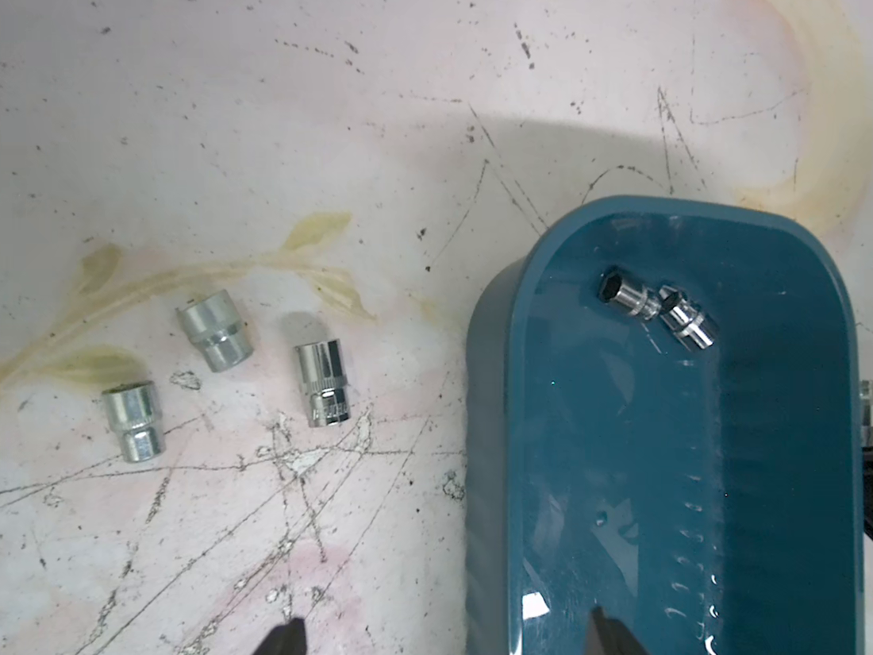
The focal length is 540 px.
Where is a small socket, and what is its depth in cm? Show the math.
Pixel: (132, 409)
Edge pixels: (126, 384), (143, 461)
Span in the image = √((143 - 126)² + (461 - 384)²) = 79 px
Real span ≈ 2.4 cm
Distance from the camera = focal length · real span / span in the image = 540 · 2.4 / 79 = 16.4 cm
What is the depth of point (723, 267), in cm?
24.0
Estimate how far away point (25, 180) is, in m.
0.175
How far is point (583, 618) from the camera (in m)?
0.247
